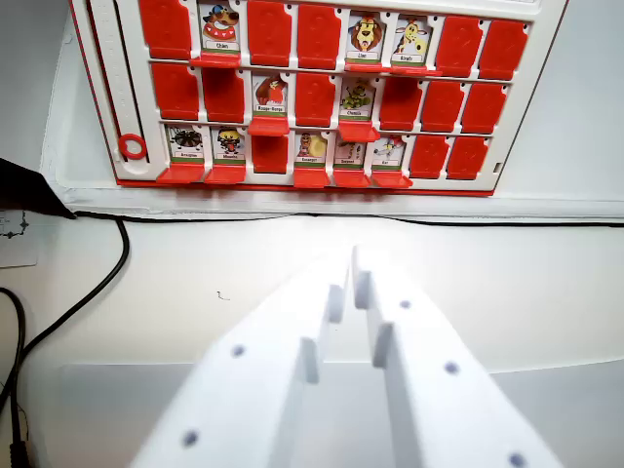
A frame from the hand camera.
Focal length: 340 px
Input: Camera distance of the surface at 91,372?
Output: 0.247m.
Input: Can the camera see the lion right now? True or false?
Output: True.
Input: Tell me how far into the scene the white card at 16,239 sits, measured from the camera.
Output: 0.263m.
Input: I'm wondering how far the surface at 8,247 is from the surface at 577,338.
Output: 0.478m.
